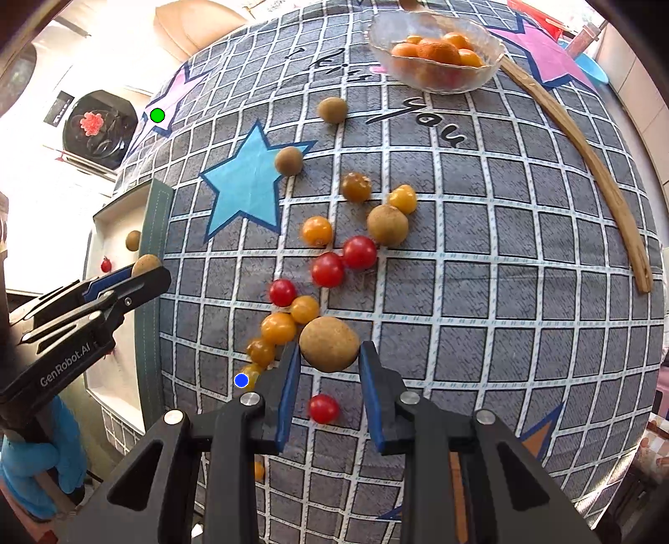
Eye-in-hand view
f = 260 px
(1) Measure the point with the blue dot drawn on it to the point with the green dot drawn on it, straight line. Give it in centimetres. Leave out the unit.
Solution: 48.4
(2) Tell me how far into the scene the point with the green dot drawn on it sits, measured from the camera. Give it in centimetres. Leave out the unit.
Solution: 32.0
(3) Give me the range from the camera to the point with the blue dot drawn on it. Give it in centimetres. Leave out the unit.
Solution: 18.1
